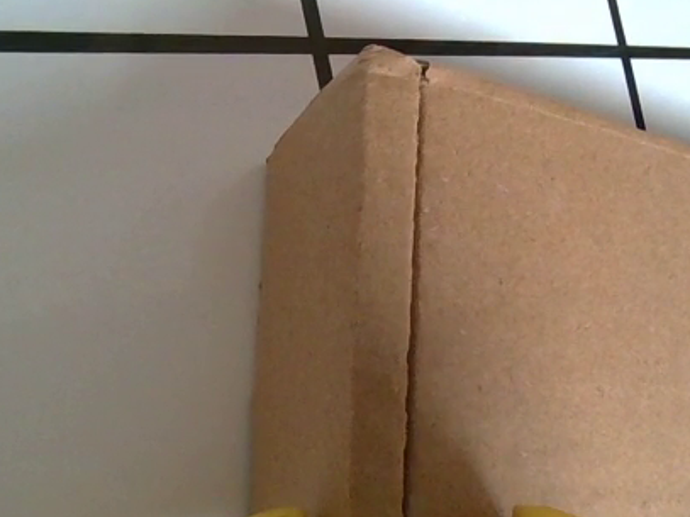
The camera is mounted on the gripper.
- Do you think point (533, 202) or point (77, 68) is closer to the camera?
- point (533, 202)
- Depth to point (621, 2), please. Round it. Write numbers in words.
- twenty centimetres
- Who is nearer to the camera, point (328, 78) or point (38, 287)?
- point (38, 287)
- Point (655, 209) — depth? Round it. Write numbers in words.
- eleven centimetres
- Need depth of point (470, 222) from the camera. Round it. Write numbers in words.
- nine centimetres
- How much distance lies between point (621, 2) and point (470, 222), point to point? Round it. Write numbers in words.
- fourteen centimetres
